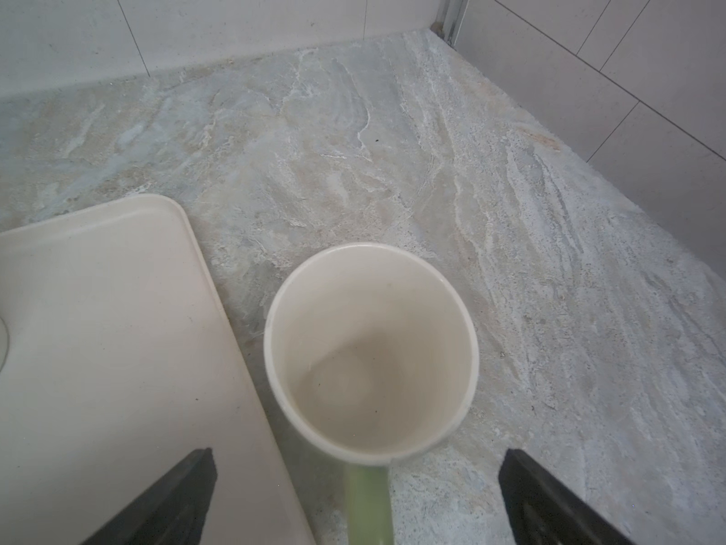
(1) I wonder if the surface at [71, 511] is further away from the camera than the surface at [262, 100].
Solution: no
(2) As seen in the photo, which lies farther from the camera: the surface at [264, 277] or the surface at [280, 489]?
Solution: The surface at [264, 277], I'd say.
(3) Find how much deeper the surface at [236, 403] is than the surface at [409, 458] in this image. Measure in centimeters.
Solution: Approximately 9.0 centimetres.
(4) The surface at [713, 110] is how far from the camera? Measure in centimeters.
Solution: Somewhere near 33.3 centimetres.
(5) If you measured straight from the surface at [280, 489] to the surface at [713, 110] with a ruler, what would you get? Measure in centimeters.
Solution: Approximately 51.8 centimetres.
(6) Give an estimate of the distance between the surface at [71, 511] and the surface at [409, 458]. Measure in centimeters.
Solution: It's about 18.8 centimetres.
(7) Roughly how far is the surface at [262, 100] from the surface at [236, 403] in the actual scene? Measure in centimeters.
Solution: It's about 31.3 centimetres.
